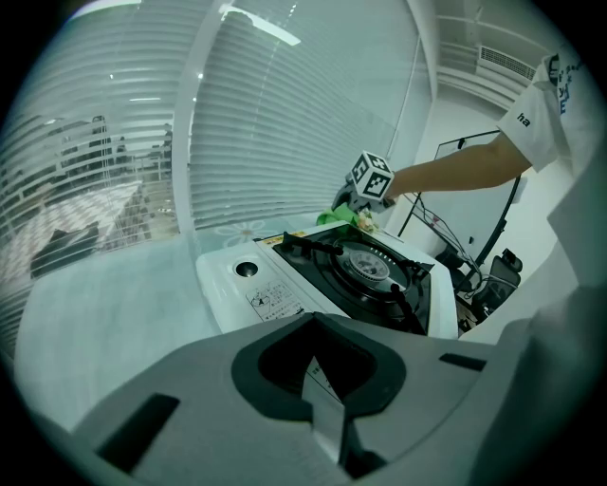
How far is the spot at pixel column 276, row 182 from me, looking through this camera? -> 42.7 centimeters
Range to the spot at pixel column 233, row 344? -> 6.1 centimeters
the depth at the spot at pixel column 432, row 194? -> 121.7 centimeters
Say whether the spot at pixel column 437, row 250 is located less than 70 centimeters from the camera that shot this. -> no
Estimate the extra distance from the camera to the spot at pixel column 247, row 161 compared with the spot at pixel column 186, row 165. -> 10.9 centimeters
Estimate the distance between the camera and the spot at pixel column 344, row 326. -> 8.3 centimeters
